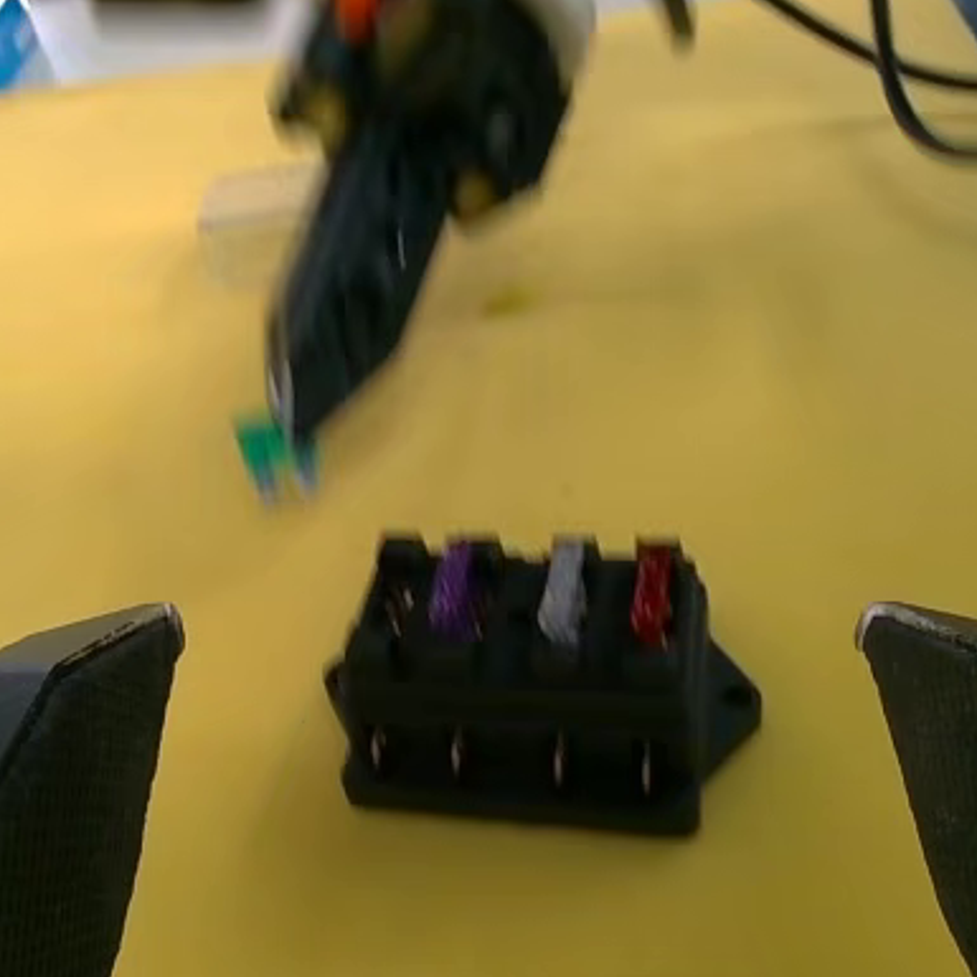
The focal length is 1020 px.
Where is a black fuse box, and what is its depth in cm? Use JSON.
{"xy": [605, 732], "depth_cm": 16.4}
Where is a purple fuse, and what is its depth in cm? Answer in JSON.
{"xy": [452, 612], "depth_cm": 17.0}
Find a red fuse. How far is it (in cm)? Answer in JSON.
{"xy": [655, 559], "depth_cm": 16.9}
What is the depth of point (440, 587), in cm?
17.4
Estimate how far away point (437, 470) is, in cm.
25.2
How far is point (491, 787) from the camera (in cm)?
17.4
